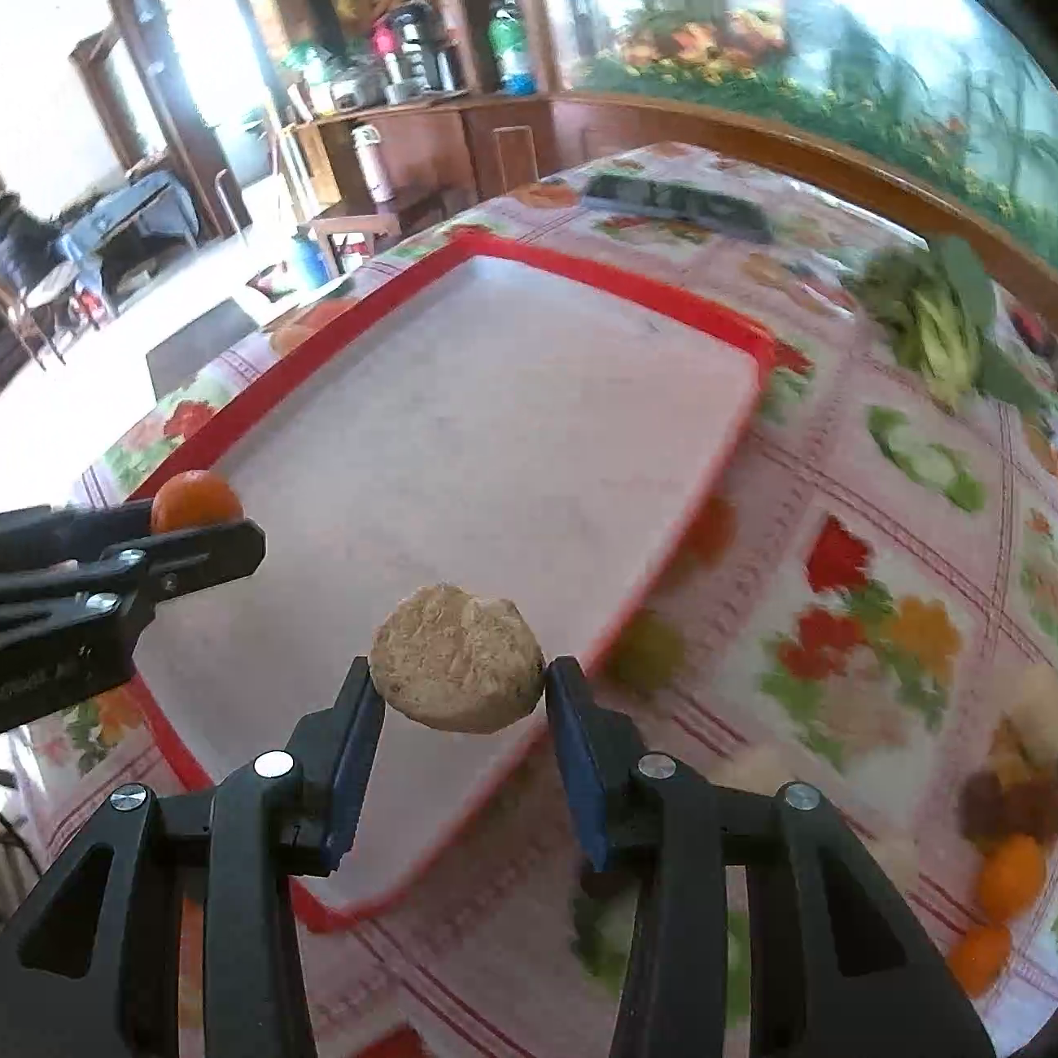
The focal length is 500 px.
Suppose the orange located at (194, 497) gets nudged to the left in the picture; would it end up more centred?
no
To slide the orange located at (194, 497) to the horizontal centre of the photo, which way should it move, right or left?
right
